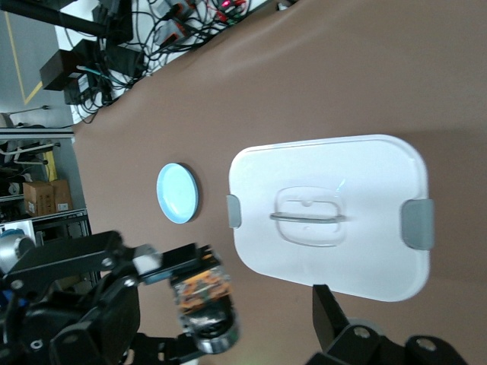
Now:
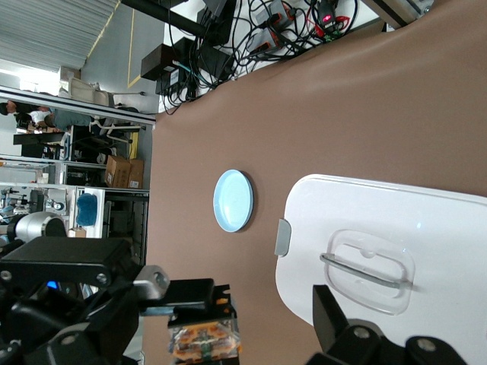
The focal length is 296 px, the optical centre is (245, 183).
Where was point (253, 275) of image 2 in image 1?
hidden
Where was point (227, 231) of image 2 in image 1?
[179, 223]
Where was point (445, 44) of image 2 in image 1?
[329, 15]
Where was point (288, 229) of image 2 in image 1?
[236, 202]
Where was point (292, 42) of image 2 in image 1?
[198, 30]
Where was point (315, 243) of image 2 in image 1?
[263, 207]
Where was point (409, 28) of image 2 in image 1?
[299, 4]
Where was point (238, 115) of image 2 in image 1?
[162, 109]
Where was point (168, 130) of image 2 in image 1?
[91, 139]
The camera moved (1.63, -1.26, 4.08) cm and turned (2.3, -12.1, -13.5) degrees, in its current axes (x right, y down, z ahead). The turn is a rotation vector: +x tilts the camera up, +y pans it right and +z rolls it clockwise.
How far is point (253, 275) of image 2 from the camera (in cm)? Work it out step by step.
Match in image 1: hidden, so can't triangulate
Depth ~ 80.4 cm
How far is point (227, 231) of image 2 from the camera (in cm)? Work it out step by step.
Match in image 1: (179, 223)
Lens distortion: small
Corrected for the turn = (179, 223) rotated by (-2.3, 12.1, 13.5) degrees = (233, 225)
Parallax in x = 233 - 227 = 6 px, too small to triangulate
Depth ~ 91.2 cm
